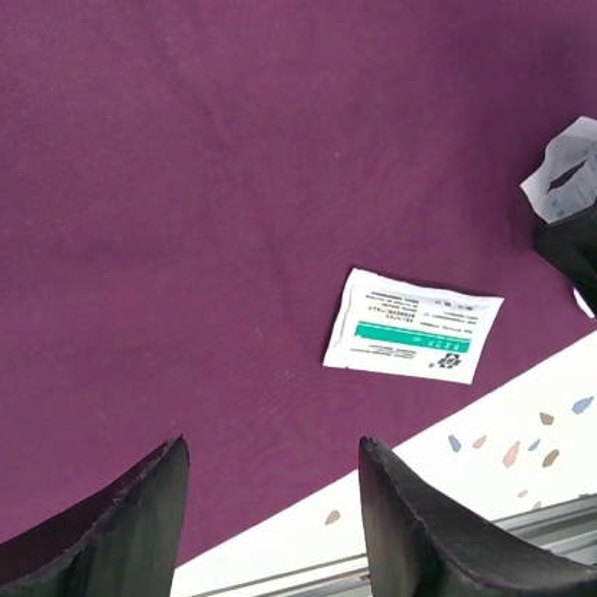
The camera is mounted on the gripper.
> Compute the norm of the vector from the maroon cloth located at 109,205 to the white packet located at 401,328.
Roughly 14.1 cm in a straight line.
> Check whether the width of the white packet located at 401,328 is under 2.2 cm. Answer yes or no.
no
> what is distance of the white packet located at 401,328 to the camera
I'd say 27.0 cm.
